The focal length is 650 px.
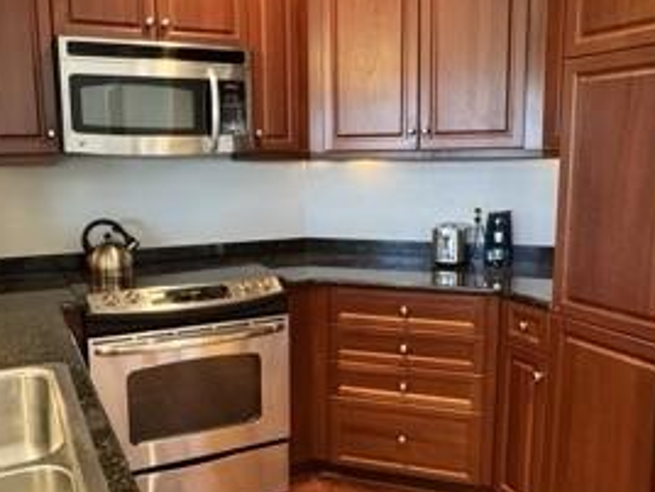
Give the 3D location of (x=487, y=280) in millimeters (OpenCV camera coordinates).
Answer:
(610, 131, 2524)

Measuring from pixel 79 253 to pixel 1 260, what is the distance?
304mm

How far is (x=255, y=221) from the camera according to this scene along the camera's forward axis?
3092 millimetres

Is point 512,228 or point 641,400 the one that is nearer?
point 641,400

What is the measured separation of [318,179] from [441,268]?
77cm

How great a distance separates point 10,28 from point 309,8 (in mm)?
1169

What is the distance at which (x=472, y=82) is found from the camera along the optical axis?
2.58m

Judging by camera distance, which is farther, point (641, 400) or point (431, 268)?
point (431, 268)

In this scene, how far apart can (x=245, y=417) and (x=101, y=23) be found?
61.7 inches

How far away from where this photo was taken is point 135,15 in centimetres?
238

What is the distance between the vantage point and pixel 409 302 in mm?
2486

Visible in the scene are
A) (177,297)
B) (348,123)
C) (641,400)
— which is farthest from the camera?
(348,123)

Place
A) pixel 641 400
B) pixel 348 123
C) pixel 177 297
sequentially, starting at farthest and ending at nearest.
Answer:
pixel 348 123
pixel 177 297
pixel 641 400

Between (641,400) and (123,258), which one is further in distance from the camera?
(123,258)

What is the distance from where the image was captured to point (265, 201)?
122 inches

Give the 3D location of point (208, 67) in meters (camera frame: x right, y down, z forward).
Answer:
(-0.46, -0.69, 2.47)

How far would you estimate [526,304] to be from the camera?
2240 mm

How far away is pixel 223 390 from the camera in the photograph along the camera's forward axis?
2409mm

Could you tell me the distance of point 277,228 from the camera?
10.3 ft

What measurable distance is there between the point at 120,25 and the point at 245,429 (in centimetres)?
159

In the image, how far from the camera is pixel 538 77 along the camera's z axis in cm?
249

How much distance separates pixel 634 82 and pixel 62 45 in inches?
72.0

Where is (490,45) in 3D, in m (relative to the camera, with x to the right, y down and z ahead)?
(0.62, -0.78, 2.54)
